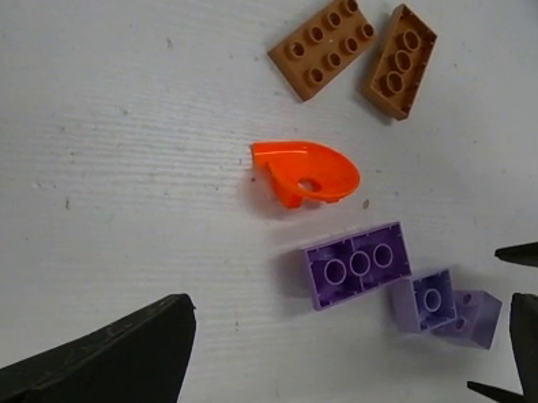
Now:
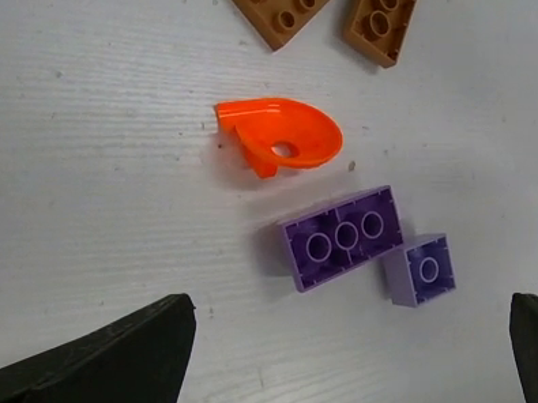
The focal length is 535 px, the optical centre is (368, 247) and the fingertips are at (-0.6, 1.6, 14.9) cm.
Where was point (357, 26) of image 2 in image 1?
[376, 83]
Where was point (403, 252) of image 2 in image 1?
[410, 282]
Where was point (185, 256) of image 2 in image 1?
[218, 273]
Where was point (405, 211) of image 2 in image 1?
[412, 247]
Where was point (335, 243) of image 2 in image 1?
[350, 269]
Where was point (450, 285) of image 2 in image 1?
[451, 315]
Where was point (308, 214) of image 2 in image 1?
[327, 242]
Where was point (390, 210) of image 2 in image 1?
[399, 243]
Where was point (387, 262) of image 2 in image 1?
[395, 290]
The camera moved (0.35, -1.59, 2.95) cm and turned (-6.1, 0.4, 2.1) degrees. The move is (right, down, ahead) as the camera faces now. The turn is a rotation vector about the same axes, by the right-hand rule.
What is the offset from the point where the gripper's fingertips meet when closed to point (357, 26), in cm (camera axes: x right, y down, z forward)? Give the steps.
Same point in image 1: (376, 83)
Lens distortion: small
Without the rotation = (376, 83) rotated by (6.1, -0.4, -2.1) degrees = (365, 18)
Shift in x = 365 - 357 = 8 px, too small to triangulate
Depth: about 26.8 cm
Right of the camera = (x - centre x) * depth / focal length = (357 - 368) * 26.8 / 535 = -0.6 cm
Down from the camera = (y - centre y) * depth / focal length = (26 - 247) * 26.8 / 535 = -11.1 cm
Offset = (right, down, depth) - fingertips = (-0.6, -11.1, 26.8) - (-0.6, 1.6, 14.9) = (0.0, -12.7, 11.9) cm
If I closed now, would that point be between the fingertips? no
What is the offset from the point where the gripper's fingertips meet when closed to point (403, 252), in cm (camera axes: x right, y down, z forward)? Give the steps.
Same point in image 1: (410, 282)
Lens distortion: small
Without the rotation = (410, 282) rotated by (6.1, -0.4, -2.1) degrees = (406, 223)
Shift in y = 223 - 252 = -29 px
Pixels from centre = 223 - 247 = -24 px
Depth = (focal length * move down - pixels from centre * move ahead) / shift = (535 * (-1.59) - (-24) * 2.95) / (-29) = (-850.65 - (-70.8)) / (-29) = -779.85 / (-29) = 26.9 cm
Right of the camera = (x - centre x) * depth / focal length = (403 - 368) * 26.9 / 535 = 1.8 cm
Down from the camera = (y - centre y) * depth / focal length = (252 - 247) * 26.9 / 535 = 0.3 cm
Offset = (right, down, depth) - fingertips = (1.8, 0.3, 26.9) - (-0.6, 1.6, 14.9) = (2.4, -1.3, 12.0) cm
If I closed now, would that point be between the fingertips? no
